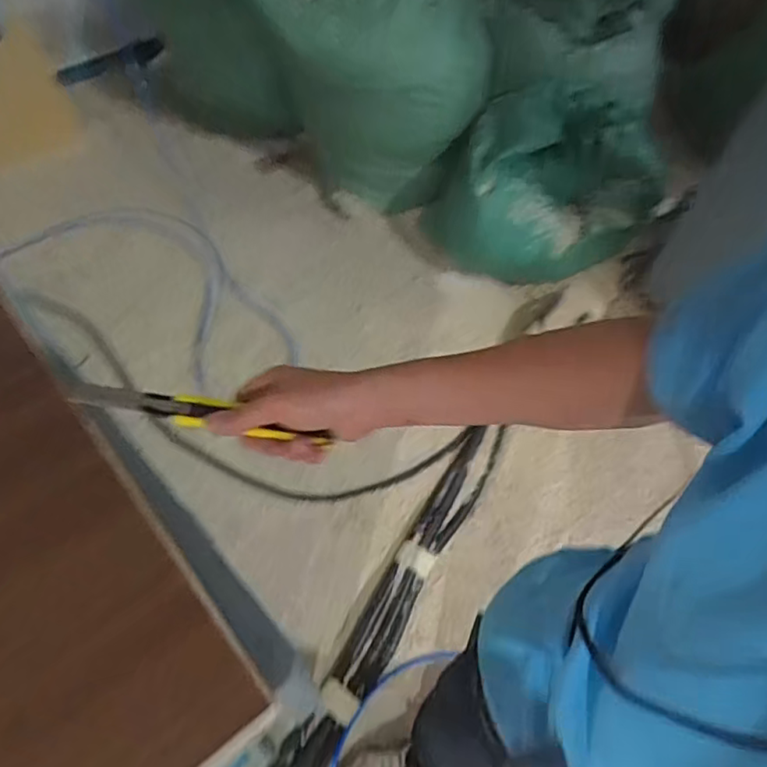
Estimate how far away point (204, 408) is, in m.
0.524
